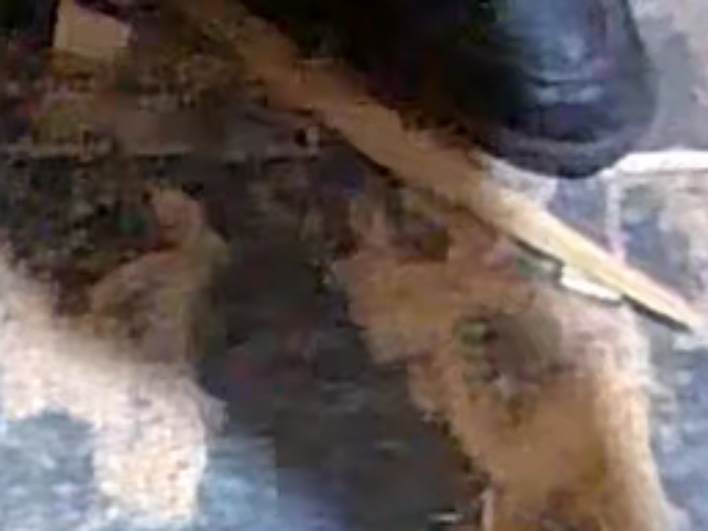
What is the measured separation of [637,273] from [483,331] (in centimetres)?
5.7

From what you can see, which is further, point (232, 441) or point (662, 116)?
point (662, 116)

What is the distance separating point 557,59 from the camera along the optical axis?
0.59 metres

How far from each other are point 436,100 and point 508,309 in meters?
0.08

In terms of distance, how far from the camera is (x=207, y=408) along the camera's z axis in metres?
0.57

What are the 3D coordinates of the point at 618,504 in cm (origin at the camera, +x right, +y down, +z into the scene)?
(8.3, 7.6, 56.8)

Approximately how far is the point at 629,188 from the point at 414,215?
0.07m

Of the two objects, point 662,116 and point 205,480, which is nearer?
point 205,480

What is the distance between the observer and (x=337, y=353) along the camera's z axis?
1.900 feet

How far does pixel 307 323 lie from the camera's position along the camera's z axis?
22.89 inches

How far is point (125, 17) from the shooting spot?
0.60 meters

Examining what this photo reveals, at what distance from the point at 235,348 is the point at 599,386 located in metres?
0.12

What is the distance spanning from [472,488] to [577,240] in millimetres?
95

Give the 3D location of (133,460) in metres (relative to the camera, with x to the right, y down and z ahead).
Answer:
(-0.071, 0.063, 0.556)

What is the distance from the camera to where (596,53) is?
0.59 meters

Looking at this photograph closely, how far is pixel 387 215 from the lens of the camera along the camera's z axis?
1.954 ft

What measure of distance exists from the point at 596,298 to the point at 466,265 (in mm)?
44

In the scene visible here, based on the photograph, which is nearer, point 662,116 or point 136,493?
point 136,493

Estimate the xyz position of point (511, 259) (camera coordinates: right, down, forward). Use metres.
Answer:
(0.052, -0.002, 0.595)

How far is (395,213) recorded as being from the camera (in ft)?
1.96

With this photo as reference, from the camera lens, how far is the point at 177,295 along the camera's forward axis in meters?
0.58
